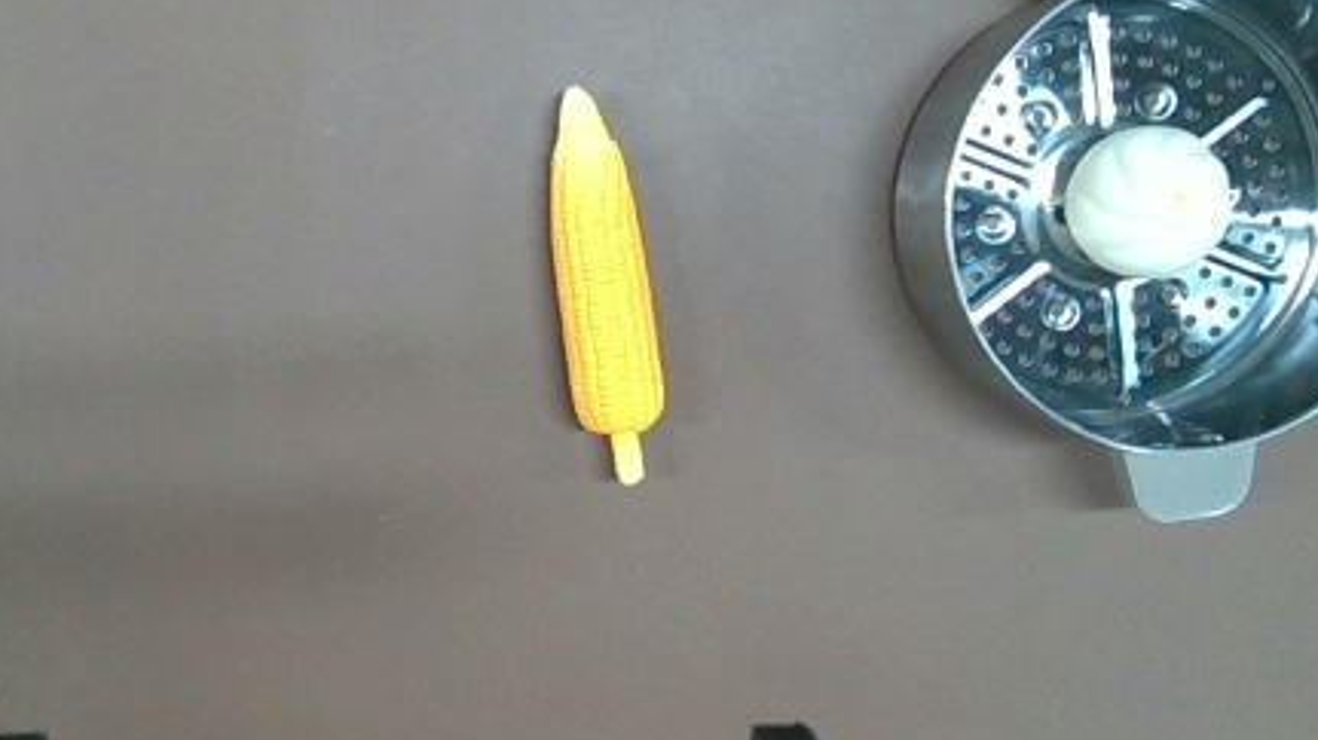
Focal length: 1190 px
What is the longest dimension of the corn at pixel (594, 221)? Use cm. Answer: 21.2
